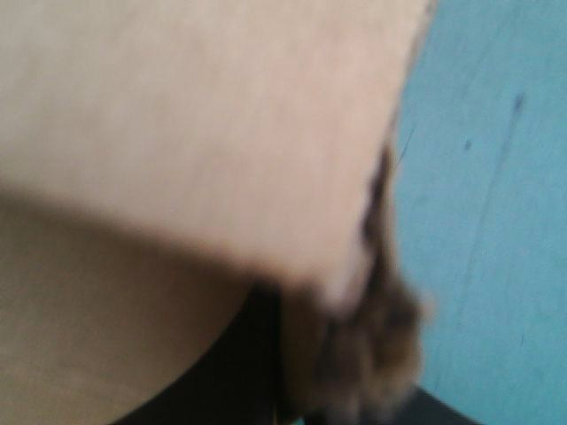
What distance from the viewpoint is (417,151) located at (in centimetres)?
23.0

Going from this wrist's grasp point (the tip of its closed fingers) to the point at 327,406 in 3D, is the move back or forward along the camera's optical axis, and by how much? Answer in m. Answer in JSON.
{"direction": "back", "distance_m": 0.059}

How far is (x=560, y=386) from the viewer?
8.97 inches

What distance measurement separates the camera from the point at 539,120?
0.763 feet

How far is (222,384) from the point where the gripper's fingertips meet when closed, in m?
0.053

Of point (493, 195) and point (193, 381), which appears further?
point (493, 195)

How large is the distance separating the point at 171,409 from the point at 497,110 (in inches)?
8.88

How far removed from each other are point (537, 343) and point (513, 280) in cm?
3.5

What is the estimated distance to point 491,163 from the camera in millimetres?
231

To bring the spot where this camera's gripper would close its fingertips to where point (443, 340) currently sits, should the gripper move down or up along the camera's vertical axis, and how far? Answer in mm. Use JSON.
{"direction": "down", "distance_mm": 44}

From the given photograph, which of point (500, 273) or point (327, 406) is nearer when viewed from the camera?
point (327, 406)

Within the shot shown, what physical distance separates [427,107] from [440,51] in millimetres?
30

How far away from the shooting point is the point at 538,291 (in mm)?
230

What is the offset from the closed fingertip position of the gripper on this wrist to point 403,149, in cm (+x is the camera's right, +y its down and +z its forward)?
(6.2, -5.5, 10.7)

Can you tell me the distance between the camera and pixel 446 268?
0.749 feet

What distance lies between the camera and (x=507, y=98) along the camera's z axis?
233mm

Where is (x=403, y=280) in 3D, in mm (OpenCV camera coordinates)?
(62, 46, 227)

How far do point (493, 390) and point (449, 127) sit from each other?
0.452 feet

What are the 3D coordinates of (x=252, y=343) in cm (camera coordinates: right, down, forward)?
(-0.6, 2.9, 8.4)

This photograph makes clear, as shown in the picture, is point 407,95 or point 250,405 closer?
point 250,405

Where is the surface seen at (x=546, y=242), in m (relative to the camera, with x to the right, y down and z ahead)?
(0.137, 0.026, 0.231)

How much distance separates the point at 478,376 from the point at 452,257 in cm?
6.2

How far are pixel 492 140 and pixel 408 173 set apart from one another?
4.7 cm

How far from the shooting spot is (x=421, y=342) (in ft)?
0.742

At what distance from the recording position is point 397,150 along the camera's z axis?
0.230 metres
